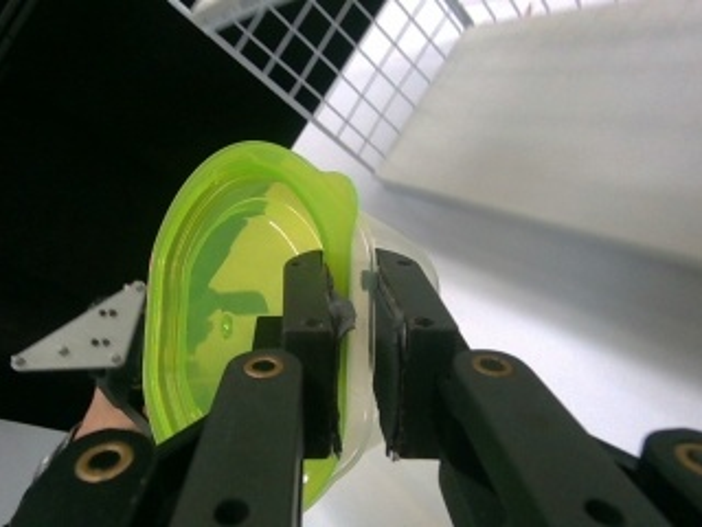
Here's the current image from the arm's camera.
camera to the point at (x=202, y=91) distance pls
about 113.3 cm
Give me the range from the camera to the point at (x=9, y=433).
about 112.2 cm
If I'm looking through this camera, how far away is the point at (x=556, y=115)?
about 30.3 cm
